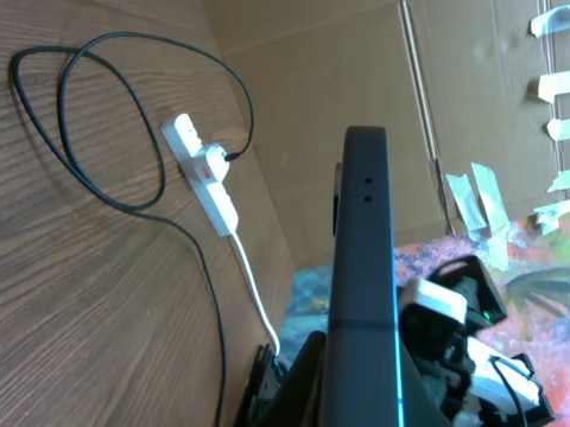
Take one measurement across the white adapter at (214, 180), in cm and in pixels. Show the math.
True size ≈ 20.3 cm
Endpoints: (179, 115), (237, 222)
Apparent size = sqrt((237 - 179)^2 + (222 - 115)^2) = 122 px
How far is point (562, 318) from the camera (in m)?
1.189
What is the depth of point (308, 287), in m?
1.170
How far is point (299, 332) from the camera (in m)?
1.194
